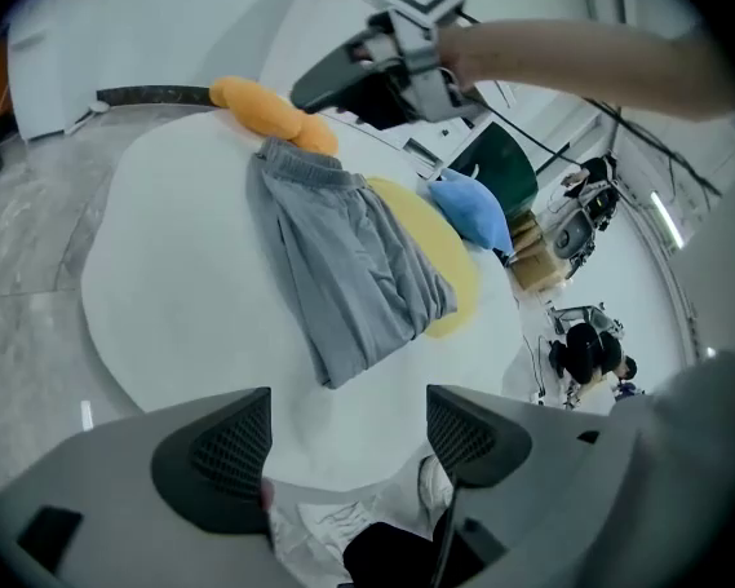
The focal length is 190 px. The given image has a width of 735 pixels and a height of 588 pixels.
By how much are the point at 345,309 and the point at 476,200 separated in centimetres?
54.7

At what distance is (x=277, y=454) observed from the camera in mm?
112

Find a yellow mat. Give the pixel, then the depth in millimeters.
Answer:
[459,273], 361 millimeters

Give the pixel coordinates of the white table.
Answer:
[164,273]

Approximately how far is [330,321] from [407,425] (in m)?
0.14

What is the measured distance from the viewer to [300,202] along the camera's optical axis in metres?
0.20

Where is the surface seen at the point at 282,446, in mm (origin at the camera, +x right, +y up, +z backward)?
(-63, -115, -116)

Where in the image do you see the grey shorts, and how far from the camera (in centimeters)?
(348, 273), 18.6 centimeters

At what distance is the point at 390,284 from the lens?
216 millimetres

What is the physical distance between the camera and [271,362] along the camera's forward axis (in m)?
0.14

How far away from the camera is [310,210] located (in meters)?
0.20

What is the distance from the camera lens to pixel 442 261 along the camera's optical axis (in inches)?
13.64

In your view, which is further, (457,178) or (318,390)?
(457,178)

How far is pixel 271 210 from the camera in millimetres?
196

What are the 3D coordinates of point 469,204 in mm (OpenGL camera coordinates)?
(294, 255, -499)

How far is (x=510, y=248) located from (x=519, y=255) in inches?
68.31

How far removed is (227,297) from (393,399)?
18.1cm

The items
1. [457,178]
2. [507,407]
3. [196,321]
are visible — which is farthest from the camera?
[457,178]

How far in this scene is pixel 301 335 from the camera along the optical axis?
0.16m

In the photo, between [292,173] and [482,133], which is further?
[482,133]
